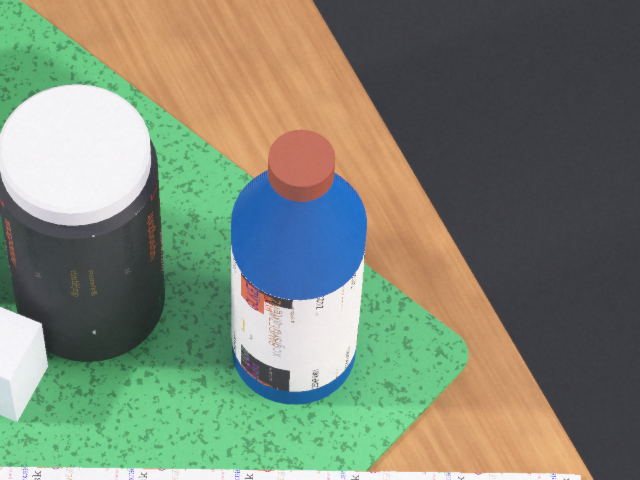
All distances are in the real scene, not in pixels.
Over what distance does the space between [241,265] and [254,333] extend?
55 millimetres

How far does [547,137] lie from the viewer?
6.686 feet

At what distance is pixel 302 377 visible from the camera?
120.6 centimetres

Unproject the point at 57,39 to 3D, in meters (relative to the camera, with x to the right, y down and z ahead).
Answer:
(-0.144, -0.110, 1.339)

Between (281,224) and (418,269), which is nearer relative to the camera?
(281,224)

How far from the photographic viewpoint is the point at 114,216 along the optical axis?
112.8 cm

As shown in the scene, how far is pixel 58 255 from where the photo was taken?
1141 mm

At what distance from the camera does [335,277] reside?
112.8 centimetres

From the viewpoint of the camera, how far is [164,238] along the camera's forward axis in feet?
4.194

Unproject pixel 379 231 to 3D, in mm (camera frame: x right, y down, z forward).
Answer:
(31, -4, 1287)

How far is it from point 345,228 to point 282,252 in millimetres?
31

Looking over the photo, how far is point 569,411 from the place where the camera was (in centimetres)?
191.1

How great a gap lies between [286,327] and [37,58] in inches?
10.31

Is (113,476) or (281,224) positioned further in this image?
(113,476)

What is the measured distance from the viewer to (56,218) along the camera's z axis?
1.117m

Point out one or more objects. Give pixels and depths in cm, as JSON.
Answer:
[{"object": "bottle", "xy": [296, 273], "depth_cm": 111.9}]

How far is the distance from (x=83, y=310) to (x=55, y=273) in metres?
0.036

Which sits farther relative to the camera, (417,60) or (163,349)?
(417,60)
